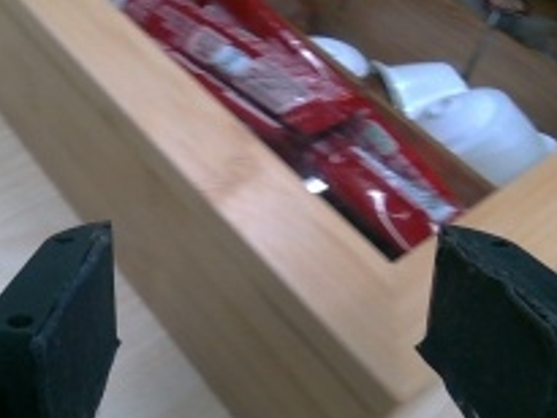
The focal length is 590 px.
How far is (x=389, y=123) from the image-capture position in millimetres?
192

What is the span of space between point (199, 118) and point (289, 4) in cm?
13.8

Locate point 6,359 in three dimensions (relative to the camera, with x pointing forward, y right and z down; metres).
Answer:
(0.065, -0.032, 0.018)

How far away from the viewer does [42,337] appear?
66 millimetres

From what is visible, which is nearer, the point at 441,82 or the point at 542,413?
the point at 542,413

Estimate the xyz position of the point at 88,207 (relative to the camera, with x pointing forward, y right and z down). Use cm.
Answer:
(21.9, -7.2, 0.0)

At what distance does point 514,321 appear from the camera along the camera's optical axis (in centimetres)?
7.7

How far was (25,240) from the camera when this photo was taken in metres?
0.224

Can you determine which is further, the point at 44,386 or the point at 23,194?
the point at 23,194

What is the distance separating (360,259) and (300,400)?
41mm

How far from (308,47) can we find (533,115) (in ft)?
0.306

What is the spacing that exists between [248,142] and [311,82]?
0.041 meters

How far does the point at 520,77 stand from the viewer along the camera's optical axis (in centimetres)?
23.3

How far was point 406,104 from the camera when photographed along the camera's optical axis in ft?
0.728

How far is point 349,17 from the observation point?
11.04 inches

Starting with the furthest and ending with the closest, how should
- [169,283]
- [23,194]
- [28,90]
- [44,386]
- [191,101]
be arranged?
[23,194] > [28,90] > [169,283] > [191,101] > [44,386]

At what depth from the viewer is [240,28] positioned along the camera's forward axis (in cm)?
21.0

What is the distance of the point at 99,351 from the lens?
87 mm

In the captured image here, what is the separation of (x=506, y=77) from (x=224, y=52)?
0.373ft

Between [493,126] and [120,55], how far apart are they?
0.378ft

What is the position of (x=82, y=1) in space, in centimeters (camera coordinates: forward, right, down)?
(18.4, -6.2, -6.5)

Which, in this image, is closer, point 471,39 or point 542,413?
point 542,413

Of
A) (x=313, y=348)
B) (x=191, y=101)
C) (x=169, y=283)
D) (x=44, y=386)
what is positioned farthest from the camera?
(x=169, y=283)
